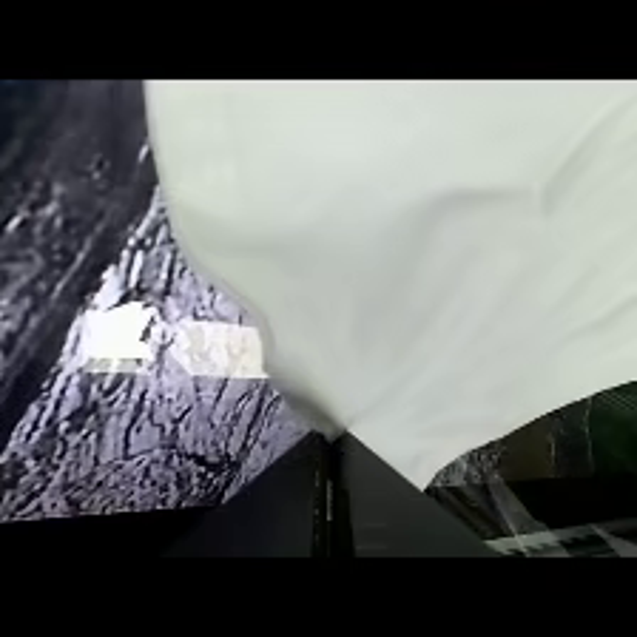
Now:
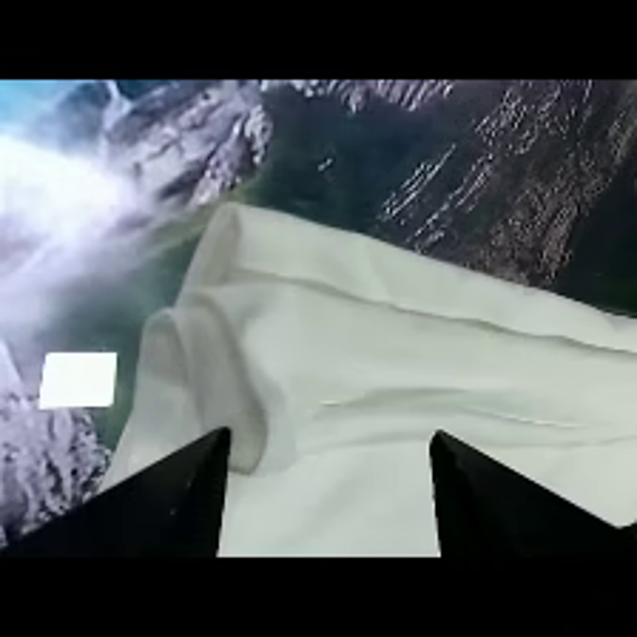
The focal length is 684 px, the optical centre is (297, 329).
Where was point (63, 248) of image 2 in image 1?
out of view
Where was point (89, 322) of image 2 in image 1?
out of view
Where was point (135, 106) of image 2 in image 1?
out of view
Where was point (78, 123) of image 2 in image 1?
out of view
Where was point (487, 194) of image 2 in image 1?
out of view
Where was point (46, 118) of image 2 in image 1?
out of view
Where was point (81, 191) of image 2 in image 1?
out of view
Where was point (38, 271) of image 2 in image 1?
out of view
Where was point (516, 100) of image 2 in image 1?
out of view
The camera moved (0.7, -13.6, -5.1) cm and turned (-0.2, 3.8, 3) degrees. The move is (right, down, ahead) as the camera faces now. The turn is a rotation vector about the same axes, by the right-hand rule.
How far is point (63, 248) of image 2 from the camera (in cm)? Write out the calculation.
Match in image 1: out of view, so can't triangulate
Depth ≈ 19.0 cm
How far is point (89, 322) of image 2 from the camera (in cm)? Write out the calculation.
Match in image 1: out of view, so can't triangulate
Depth ≈ 20.3 cm
